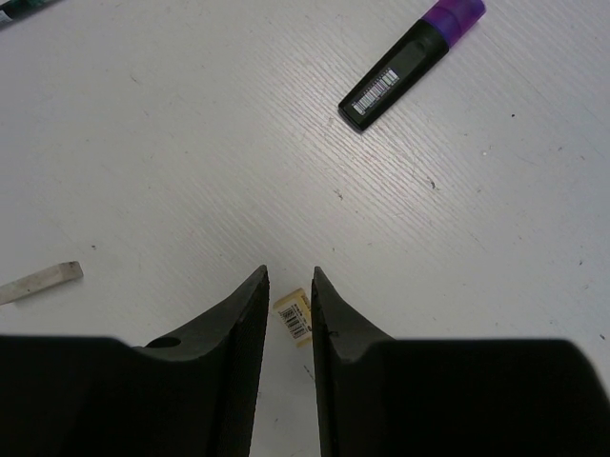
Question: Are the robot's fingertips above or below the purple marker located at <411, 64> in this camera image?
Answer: below

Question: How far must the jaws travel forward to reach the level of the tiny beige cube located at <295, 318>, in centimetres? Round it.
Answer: about 3 centimetres

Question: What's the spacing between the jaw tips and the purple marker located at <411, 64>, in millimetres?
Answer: about 163 millimetres

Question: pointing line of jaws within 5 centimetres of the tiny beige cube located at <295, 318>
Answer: no

